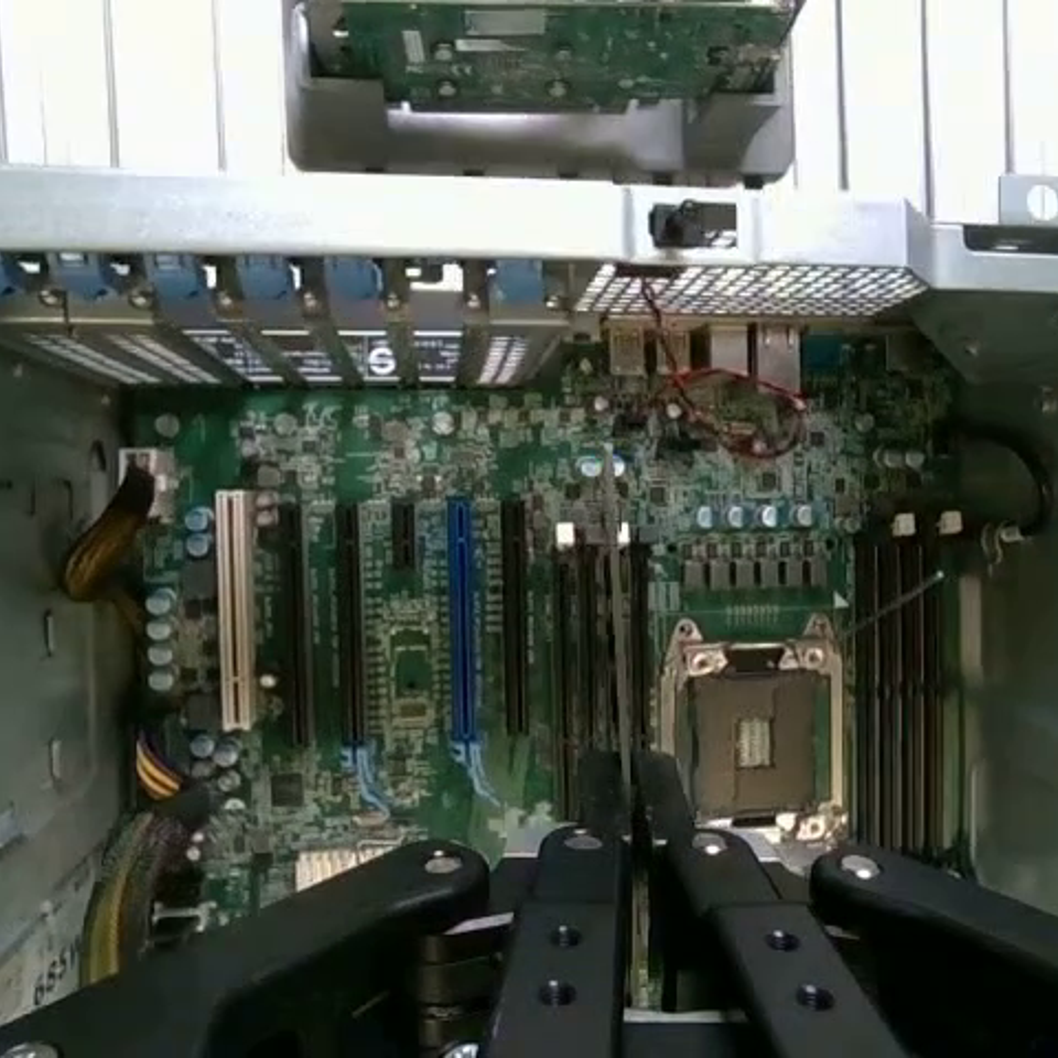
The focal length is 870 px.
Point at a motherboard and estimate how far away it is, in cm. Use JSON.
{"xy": [419, 596], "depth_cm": 33.6}
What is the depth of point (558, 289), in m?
0.23
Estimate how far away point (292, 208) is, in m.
0.18
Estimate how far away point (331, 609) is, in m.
0.33
